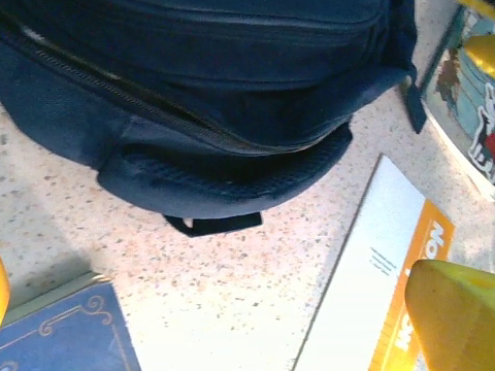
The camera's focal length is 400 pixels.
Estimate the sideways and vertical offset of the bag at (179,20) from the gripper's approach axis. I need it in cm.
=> left 1.3 and up 3.5
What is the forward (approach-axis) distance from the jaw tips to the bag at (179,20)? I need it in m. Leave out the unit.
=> 0.121
